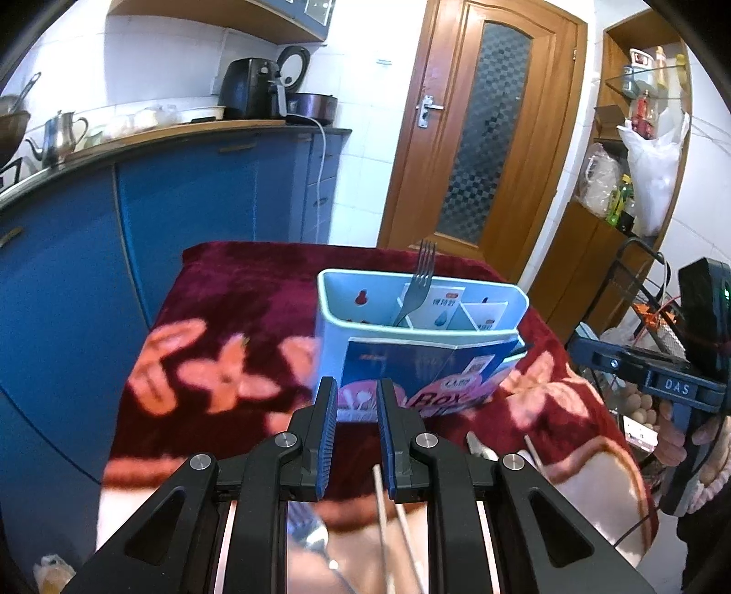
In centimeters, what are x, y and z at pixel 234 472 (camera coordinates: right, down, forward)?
(-3.6, 4.6, 6.6)

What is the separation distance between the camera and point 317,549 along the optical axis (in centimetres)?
13.9

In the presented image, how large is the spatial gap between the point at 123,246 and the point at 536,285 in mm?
1639

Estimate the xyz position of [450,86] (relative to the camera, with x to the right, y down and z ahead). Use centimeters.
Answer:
(44.1, -109.4, 98.6)

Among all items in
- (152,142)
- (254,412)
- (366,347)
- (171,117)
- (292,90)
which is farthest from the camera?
(292,90)

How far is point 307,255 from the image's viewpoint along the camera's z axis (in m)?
0.450

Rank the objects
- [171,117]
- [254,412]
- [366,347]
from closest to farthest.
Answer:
[366,347]
[254,412]
[171,117]

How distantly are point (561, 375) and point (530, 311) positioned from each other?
0.132m

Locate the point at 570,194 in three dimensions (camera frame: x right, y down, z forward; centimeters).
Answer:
(105.6, -59.2, 102.7)

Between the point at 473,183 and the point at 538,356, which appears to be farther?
the point at 473,183

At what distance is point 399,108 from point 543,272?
1109 millimetres

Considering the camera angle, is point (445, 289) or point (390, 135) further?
point (390, 135)

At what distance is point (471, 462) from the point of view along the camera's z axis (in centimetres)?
7.0

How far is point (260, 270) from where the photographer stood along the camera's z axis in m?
0.391

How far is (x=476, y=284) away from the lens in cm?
23.9

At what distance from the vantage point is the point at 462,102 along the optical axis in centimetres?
102.2

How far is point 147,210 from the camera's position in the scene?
1.396 ft

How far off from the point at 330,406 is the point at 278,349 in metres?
0.196

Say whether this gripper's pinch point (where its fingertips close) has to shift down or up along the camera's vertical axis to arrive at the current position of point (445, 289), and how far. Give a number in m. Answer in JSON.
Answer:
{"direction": "up", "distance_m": 0.054}

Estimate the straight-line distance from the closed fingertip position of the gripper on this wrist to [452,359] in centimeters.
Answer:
7.4

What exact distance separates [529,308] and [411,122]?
3.870 ft

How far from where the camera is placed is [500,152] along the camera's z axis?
1.120 metres

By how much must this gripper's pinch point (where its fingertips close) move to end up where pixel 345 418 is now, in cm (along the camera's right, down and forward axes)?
(-1.1, 5.5, 9.6)

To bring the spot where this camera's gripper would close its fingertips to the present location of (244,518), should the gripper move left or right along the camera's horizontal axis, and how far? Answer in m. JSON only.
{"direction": "left", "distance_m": 0.026}

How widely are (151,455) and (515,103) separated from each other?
167.4cm

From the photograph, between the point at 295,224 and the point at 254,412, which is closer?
the point at 254,412

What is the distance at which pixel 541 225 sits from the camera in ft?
4.096
